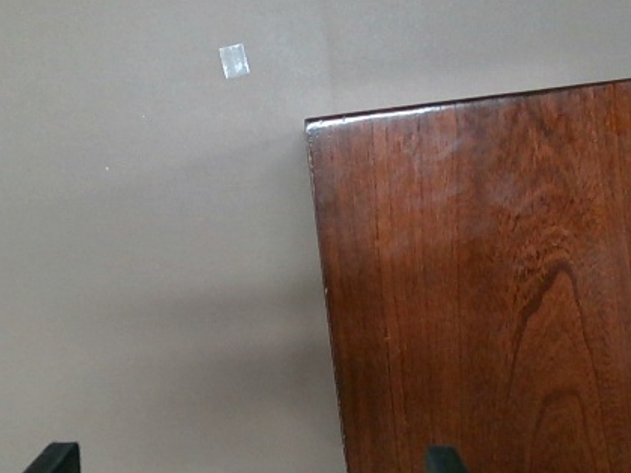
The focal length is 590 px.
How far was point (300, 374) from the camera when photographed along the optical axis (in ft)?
2.006

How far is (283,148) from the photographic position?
579 mm

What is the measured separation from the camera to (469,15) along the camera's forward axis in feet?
1.863

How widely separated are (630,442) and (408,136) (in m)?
0.264

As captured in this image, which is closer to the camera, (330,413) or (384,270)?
(384,270)

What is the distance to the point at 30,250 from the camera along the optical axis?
1.917ft

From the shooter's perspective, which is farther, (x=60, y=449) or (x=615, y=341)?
(x=615, y=341)

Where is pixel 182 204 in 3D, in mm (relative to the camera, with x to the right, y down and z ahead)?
(-134, -33, 583)

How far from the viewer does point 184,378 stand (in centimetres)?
60.8

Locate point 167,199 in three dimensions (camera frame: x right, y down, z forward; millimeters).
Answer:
(-149, -37, 582)

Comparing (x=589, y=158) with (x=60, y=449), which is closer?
(x=60, y=449)

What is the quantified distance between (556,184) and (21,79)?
49.3 centimetres

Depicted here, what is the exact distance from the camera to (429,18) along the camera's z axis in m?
0.567

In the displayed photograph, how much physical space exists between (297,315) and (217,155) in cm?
18.1

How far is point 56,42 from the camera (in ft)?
1.824

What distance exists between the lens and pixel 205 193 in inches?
22.93

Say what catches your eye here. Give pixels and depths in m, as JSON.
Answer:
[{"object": "box", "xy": [512, 321], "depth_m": 0.396}]

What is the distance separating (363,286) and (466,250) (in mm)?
71
